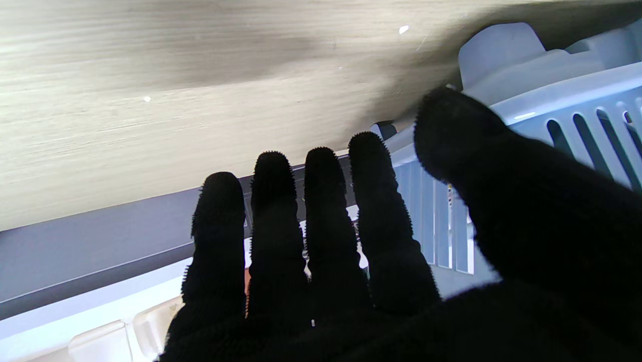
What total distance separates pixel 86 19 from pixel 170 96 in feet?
0.217

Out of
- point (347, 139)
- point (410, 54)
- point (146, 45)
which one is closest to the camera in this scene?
point (146, 45)

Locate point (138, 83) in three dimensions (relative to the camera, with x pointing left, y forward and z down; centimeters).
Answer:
(9.6, 14.5, -5.2)

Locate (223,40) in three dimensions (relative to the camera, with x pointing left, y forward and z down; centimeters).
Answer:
(4.7, 13.2, -6.8)

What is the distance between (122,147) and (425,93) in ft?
0.949

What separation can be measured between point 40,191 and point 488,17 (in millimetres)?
401

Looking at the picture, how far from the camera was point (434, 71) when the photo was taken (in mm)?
242

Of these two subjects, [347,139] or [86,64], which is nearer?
[86,64]

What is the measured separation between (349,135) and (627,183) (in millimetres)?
276

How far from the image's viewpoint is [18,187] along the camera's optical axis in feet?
0.770

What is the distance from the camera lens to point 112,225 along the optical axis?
491mm

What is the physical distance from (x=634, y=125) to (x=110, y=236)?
673 mm

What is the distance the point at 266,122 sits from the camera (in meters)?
0.249

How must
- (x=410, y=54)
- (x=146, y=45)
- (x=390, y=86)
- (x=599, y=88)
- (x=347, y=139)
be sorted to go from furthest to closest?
(x=347, y=139) > (x=390, y=86) > (x=410, y=54) > (x=599, y=88) > (x=146, y=45)

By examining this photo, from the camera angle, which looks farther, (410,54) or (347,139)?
(347,139)

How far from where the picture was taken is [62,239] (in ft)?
1.519

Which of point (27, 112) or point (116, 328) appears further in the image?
point (116, 328)

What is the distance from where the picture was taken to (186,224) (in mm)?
530

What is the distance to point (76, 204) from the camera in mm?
339

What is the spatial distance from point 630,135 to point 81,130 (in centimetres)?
35.7

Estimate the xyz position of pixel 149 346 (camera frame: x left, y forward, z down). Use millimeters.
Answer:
(276, 441, 265)

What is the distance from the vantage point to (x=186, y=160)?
288mm

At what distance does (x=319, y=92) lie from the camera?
219 millimetres
